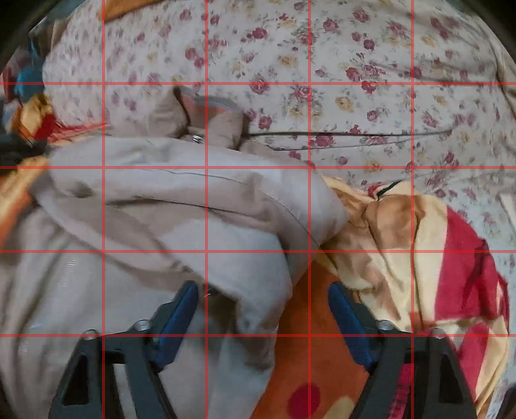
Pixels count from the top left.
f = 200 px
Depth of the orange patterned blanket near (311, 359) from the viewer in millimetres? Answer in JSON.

{"estimate_mm": 127}

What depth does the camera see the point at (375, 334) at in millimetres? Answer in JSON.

{"estimate_mm": 60}

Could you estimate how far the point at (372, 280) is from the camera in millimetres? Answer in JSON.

{"estimate_mm": 181}

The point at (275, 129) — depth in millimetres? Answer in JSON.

{"estimate_mm": 269}

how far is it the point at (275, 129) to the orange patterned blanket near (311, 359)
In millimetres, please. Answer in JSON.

{"estimate_mm": 273}

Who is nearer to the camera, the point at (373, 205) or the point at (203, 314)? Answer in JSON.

{"estimate": "point at (203, 314)"}

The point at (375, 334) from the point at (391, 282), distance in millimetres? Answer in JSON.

{"estimate_mm": 168}

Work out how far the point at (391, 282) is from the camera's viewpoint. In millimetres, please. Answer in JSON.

{"estimate_mm": 185}

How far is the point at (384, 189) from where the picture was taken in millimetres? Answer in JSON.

{"estimate_mm": 260}

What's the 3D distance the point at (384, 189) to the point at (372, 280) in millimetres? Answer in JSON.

{"estimate_mm": 148}

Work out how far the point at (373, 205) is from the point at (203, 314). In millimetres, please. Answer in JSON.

{"estimate_mm": 230}

